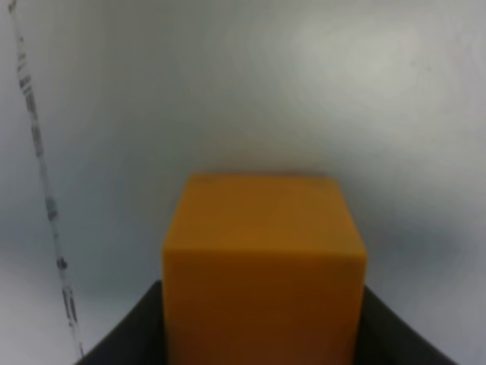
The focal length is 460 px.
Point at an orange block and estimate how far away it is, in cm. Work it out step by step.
Pixel: (263, 266)
Edges: (163, 269), (365, 269)
Size in the image = 365 - 163 = 202 px
True size ≈ 4.0 cm
Distance from the camera = focal length · true size / size in the image = 460 · 4.0 / 202 = 9.1 cm
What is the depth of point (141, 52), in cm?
11.6
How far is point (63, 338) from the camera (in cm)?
14.7
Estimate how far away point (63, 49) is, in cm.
11.6
